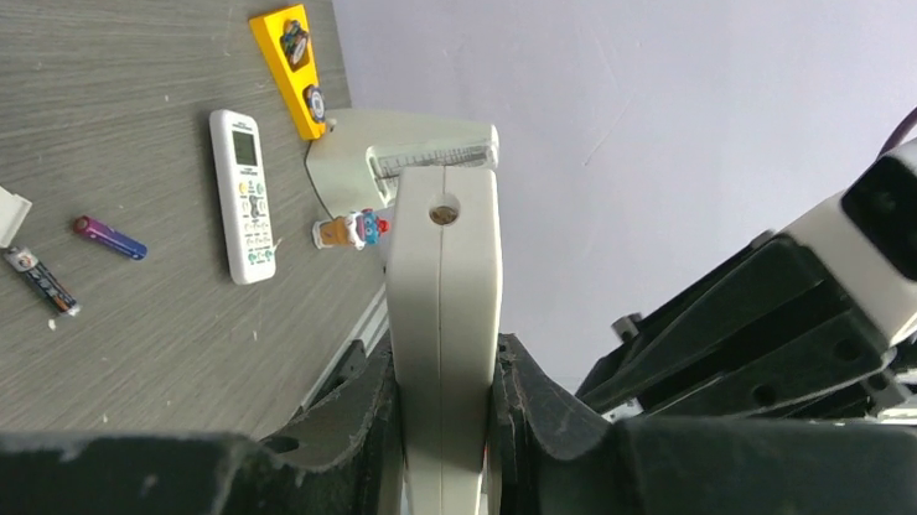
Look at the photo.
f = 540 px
(1) Please report the distance between the lens and the purple-blue battery at x=89, y=227. Measure in cm. Answer in a sentence.
Solution: I'd estimate 28.5 centimeters.
(2) Compute the real length of the remote at x=234, y=131. Measure in cm. Answer in a sentence.
Solution: I'd say 13.1 centimeters.
(3) Find the distance between the purple-blue battery at x=89, y=227 and the remote at x=234, y=131. Measure in cm. Tell me briefly.
Solution: Approximately 14.9 centimeters.
(4) Camera-to-remote at x=234, y=131 range (cm)? Tell me briefly.
Solution: 40.6 centimeters, roughly.
